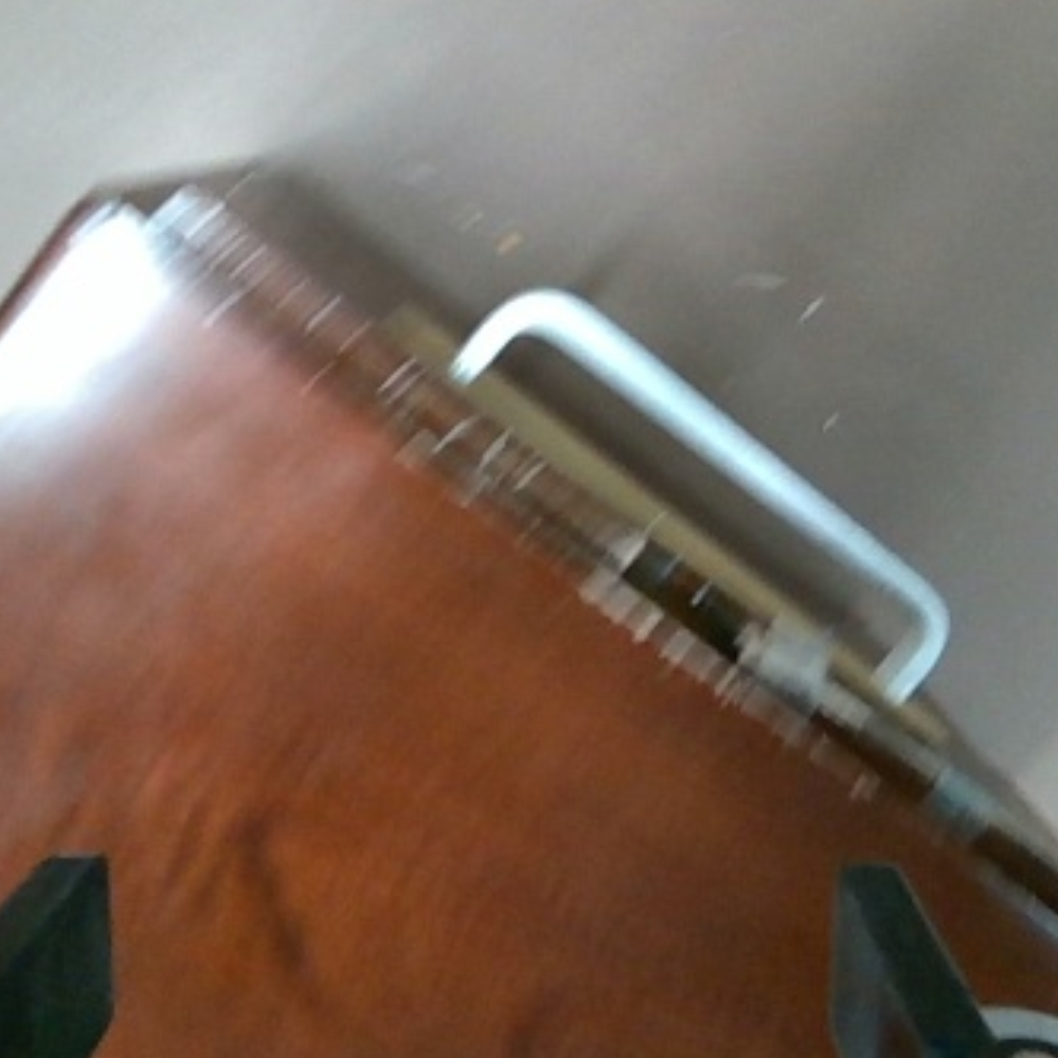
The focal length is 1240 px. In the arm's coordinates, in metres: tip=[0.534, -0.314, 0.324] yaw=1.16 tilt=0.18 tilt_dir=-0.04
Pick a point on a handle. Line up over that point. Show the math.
Handle: at (560, 319)
Going straight down, the gripper lands at: (470, 558)
Offset right in the image ≈ 0.027 m
Offset up in the image ≈ 0.044 m
Image right, in the arm's axes = (cos(yaw), sin(yaw)) = (cos(1.16), sin(1.16)) = (0.399, 0.917)
Image up, in the arm's axes = (-sin(yaw), cos(yaw)) = (-0.917, 0.399)
Move = offset right · image right + offset up · image up = 0.027 · (0.399, 0.917) + 0.044 · (-0.917, 0.399) = (-0.030, 0.042) m
New position = tip + move = (0.534, -0.314) + (-0.030, 0.042) = (0.504, -0.272) m
Distance to move = √((-0.030)² + 0.042²) = 0.052 m
Lined up already (within 0.02 m)? 0.052 ≥ 0.02, so no
